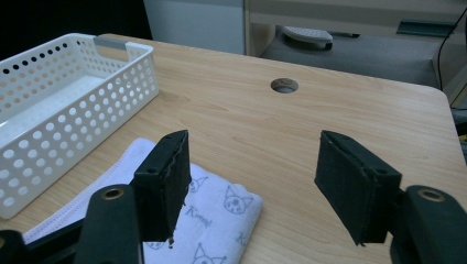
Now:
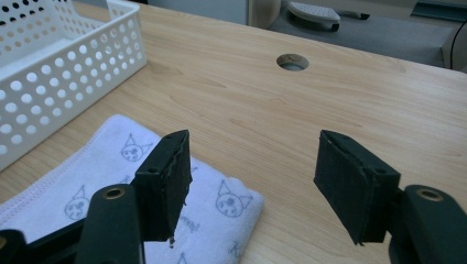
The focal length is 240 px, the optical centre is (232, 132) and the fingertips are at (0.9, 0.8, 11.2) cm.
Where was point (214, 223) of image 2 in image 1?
[223, 219]
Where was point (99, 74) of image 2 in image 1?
[121, 105]
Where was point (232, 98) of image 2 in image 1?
[234, 119]
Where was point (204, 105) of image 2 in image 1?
[209, 126]
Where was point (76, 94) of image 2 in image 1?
[104, 122]
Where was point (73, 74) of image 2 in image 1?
[102, 106]
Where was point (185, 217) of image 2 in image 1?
[200, 215]
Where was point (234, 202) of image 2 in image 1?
[238, 203]
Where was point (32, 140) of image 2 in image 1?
[70, 162]
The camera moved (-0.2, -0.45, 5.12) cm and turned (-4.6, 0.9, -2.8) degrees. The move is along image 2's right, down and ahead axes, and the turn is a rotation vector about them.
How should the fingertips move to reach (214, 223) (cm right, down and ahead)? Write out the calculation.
In image 1: (223, 219)
Lens distortion: small
Without the rotation = (223, 219) rotated by (4.6, -0.9, 2.8) degrees = (216, 197)
Parallax in y = 197 - 223 = -26 px
Pixels from centre = 197 - 132 = 65 px
Depth = (focal length × move down - pixels from centre × move ahead) / parallax = (240 × (-0.45) - 65 × 5.12) / (-26) = (-108 - 332.8) / (-26) = -440.8 / (-26) = 17.0 cm
Right of the camera = (x - centre x) × depth / focal length = (214 - 232) × 17.0 / 240 = -1.3 cm
Down from the camera = (y - centre y) × depth / focal length = (223 - 132) × 17.0 / 240 = 6.4 cm
From the fingertips = (right, down, depth) - fingertips = (-1.3, 6.4, 17.0) - (0.9, 0.8, 11.2) = (-2.2, 5.6, 5.8) cm
Would the fingertips close on that exact spot? no
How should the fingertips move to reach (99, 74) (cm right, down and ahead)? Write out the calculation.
In image 1: (121, 105)
Lens distortion: small
Without the rotation = (121, 105) rotated by (4.6, -0.9, 2.8) degrees = (117, 79)
Parallax in x = 117 - 99 = 18 px
Pixels from centre = 117 - 232 = -115 px
Depth = (focal length × move right - pixels from centre × move ahead) / parallax = (240 × (-0.2) - (-115) × 5.12) / 18 = (-48 - (-588.8)) / 18 = 540.8 / 18 = 30.0 cm
Right of the camera ≈ -16.7 cm
Down from the camera ≈ -7.4 cm
From the fingertips = (right, down, depth) - fingertips = (-16.7, -7.4, 30.0) - (0.9, 0.8, 11.2) = (-17.6, -8.2, 18.8) cm
Would the fingertips close on that exact spot? no
